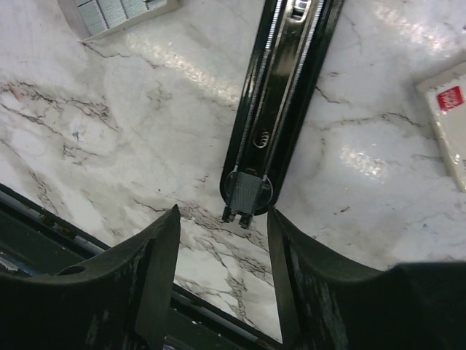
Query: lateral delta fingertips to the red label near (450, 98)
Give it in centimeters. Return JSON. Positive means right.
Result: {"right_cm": 9.5}
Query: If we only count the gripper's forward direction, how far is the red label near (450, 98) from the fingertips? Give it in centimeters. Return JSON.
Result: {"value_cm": 1.8}
